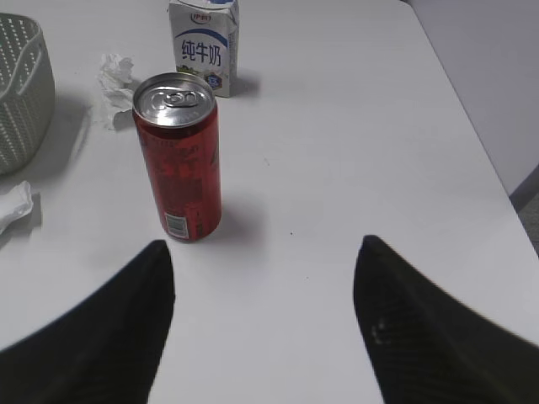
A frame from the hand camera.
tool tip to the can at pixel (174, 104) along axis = 16 centimeters
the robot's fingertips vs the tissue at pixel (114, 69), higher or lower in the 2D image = lower
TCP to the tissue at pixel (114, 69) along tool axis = 37 centimeters
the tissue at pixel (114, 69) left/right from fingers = 16 centimeters to the left
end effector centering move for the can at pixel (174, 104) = 5 centimeters to the left, 1 centimeter up
